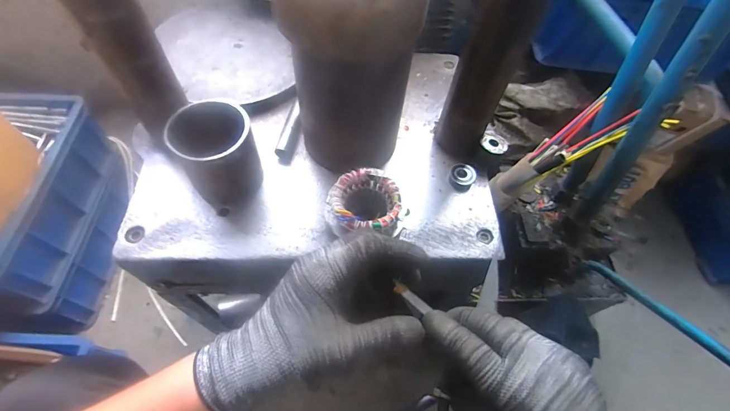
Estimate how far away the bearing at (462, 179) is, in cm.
48.4
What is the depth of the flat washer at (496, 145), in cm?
48.2
